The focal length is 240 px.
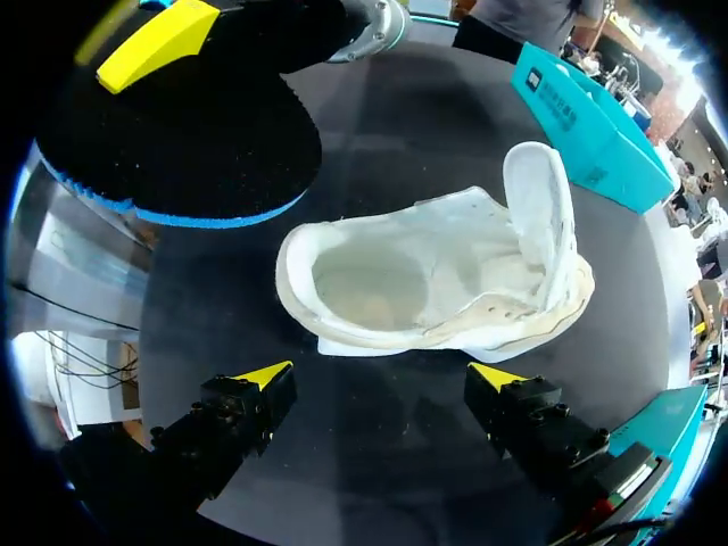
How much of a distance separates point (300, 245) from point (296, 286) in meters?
0.019

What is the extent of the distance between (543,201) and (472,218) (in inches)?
1.88

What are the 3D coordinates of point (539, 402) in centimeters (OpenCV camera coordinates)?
(5.5, 4.2, 6.1)

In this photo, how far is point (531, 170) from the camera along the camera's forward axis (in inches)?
3.57

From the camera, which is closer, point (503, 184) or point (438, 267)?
point (438, 267)

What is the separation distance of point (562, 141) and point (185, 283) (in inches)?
24.16

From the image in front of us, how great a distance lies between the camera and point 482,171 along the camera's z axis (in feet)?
0.904

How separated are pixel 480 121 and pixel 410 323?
0.355 m

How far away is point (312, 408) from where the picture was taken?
19.0 centimetres

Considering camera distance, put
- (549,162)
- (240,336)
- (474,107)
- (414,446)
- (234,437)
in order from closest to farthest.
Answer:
1. (234,437)
2. (549,162)
3. (414,446)
4. (240,336)
5. (474,107)

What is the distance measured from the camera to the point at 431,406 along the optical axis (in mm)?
194

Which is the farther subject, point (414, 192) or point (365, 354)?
point (414, 192)

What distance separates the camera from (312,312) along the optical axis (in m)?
0.113

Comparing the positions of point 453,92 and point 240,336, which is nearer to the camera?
point 240,336

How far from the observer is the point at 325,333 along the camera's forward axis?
129 mm

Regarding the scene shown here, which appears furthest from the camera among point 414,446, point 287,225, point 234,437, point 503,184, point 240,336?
point 503,184

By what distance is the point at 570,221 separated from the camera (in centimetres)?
6.6

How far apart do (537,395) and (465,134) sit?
1.175 ft

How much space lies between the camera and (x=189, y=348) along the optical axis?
0.198 metres

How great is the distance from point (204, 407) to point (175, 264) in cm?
27.6

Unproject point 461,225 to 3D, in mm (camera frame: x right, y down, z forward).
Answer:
(53, -36, 149)

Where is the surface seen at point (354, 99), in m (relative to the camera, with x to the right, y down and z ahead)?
(-0.044, -0.305, 0.320)

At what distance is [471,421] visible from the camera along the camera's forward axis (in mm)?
189
